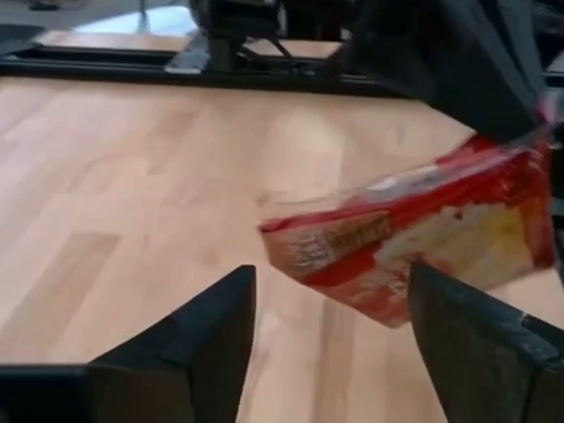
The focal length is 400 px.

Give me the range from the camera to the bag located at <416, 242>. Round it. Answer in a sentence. Along the camera's viewing axis, the bag located at <416, 242> is 15 cm out.
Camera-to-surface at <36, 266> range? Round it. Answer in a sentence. From the viewpoint of this photo, the surface at <36, 266> is 35 cm away.
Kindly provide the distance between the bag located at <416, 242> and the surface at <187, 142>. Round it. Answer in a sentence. The Euclidean distance from the bag located at <416, 242> to the surface at <187, 142> measures 38 cm.
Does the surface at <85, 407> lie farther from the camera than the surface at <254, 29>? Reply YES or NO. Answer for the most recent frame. NO
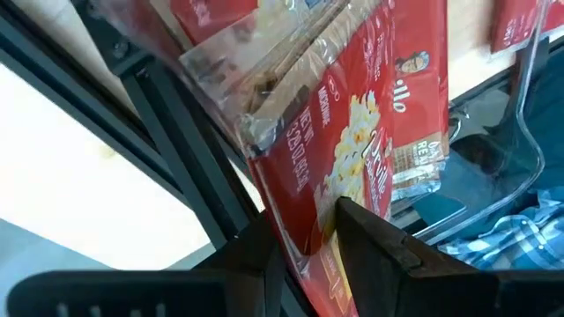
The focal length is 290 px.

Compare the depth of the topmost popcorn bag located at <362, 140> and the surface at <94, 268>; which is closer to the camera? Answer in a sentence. From the camera's viewpoint, the closer of the topmost popcorn bag located at <362, 140> and the surface at <94, 268> is the topmost popcorn bag located at <362, 140>.
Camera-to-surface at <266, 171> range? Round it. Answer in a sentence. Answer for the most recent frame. The range from the camera to the surface at <266, 171> is 7 cm.
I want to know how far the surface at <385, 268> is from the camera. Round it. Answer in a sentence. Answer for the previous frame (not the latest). The surface at <385, 268> lies at roughly 16 cm from the camera.
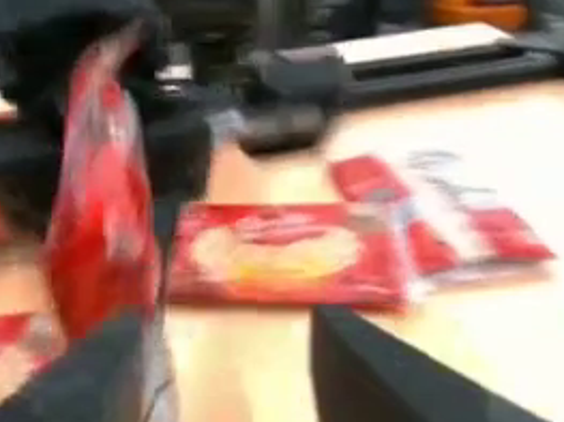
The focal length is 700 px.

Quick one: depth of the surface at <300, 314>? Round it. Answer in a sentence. The estimated depth of the surface at <300, 314> from the camera is 44 cm.
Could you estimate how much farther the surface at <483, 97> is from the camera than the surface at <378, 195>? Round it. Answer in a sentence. The depth gap between the surface at <378, 195> and the farther surface at <483, 97> is 18 cm.
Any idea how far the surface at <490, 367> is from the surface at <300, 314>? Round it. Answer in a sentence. The real-world distance between the surface at <490, 367> and the surface at <300, 314> is approximately 11 cm.
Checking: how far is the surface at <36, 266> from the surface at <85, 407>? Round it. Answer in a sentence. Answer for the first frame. Taking depth into account, the surface at <36, 266> and the surface at <85, 407> are 37 cm apart.
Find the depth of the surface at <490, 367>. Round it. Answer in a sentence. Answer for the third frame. From where the picture was taken, the surface at <490, 367> is about 41 cm away.
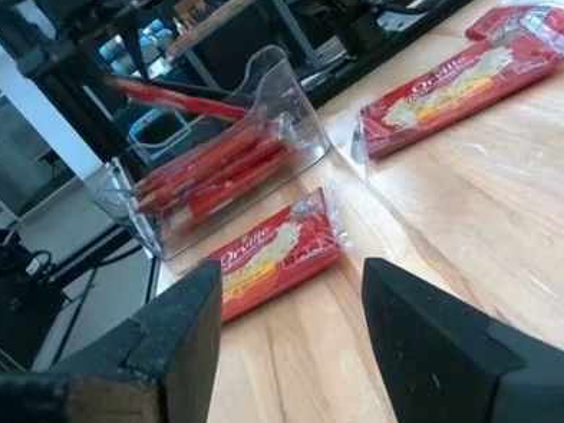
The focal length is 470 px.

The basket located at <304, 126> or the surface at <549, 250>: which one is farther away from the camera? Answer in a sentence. Out of the basket located at <304, 126> and the surface at <549, 250>, the one further from the camera is the basket located at <304, 126>.
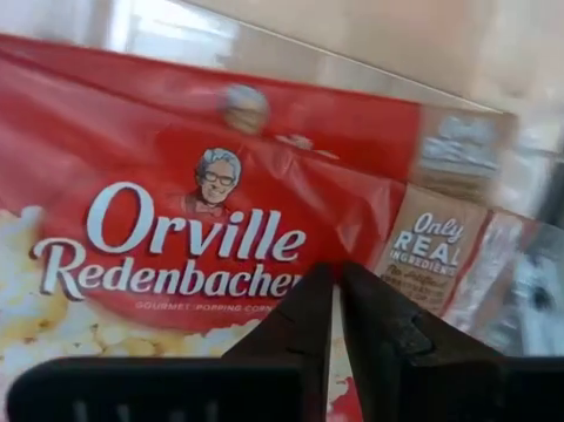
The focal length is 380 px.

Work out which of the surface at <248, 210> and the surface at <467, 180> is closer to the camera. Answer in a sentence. Measured from the camera, the closer of the surface at <248, 210> and the surface at <467, 180> is the surface at <248, 210>.
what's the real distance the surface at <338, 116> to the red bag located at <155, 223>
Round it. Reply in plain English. Straight-line distance, the surface at <338, 116> to the red bag located at <155, 223>: 6 cm.
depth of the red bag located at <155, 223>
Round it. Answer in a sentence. The z-distance from the camera to the red bag located at <155, 223> is 10 cm.
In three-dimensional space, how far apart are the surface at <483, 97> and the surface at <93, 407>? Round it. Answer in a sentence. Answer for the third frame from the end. The surface at <483, 97> and the surface at <93, 407> are 69 cm apart.
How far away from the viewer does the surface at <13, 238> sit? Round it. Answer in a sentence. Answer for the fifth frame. In camera coordinates, the surface at <13, 238> has a depth of 10 cm.
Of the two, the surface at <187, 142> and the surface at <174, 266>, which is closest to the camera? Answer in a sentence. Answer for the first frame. When the surface at <187, 142> and the surface at <174, 266> are compared by distance to the camera, the closer is the surface at <174, 266>.
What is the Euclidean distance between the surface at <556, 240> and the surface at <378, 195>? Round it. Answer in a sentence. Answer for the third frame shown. The surface at <556, 240> and the surface at <378, 195> are 12 cm apart.
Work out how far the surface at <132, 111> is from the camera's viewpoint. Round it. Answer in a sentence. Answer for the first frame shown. In camera coordinates, the surface at <132, 111> has a depth of 54 cm.
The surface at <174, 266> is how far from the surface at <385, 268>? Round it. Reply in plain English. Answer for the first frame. Straight-line distance, the surface at <385, 268> to the surface at <174, 266>: 22 cm.
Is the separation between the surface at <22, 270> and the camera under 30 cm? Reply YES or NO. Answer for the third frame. NO
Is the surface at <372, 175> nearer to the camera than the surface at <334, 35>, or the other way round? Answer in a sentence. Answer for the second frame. Weighing the surface at <334, 35> against the surface at <372, 175> for camera distance, the nearer is the surface at <334, 35>.
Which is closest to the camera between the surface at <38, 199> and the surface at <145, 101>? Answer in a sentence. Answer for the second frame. The nearer to the camera, of the surface at <38, 199> and the surface at <145, 101>, is the surface at <145, 101>.
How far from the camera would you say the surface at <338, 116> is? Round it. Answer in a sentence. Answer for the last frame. The distance between the lens and the surface at <338, 116> is 11 cm.
